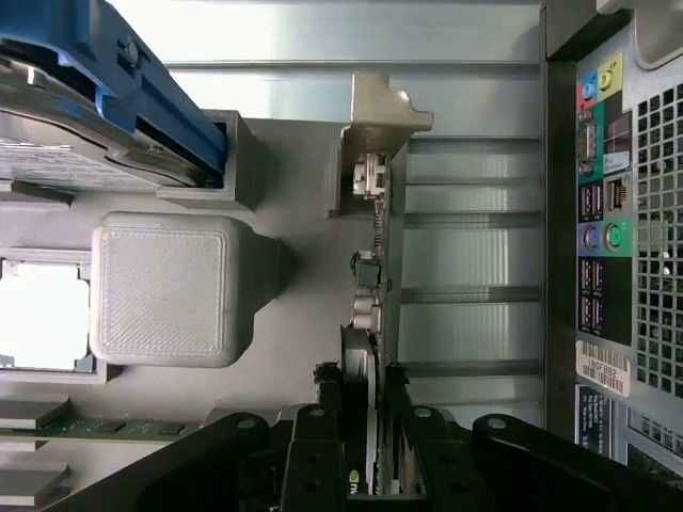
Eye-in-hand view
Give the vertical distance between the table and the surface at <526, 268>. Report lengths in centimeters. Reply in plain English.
Relative to the table, the height of the surface at <526, 268> is 0.0 cm.
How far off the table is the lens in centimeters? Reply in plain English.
The lens's height over the table is 21.9 cm.
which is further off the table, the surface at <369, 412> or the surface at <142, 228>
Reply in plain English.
The one that's higher is the surface at <142, 228>.
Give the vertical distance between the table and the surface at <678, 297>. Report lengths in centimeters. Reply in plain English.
Relative to the table, the height of the surface at <678, 297> is 7.7 cm.
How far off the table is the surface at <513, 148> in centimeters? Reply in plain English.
Relative to the table, the height of the surface at <513, 148> is 0.0 cm.
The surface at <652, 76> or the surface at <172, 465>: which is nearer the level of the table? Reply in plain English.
Of the surface at <652, 76> and the surface at <172, 465>, the surface at <652, 76> is lower.
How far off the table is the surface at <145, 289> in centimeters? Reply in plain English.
Measured up from the table, the surface at <145, 289> is at 14.0 cm.
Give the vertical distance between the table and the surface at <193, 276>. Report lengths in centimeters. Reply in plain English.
Measured up from the table, the surface at <193, 276> is at 14.0 cm.
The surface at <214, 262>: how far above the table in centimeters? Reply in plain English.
Measured up from the table, the surface at <214, 262> is at 14.0 cm.
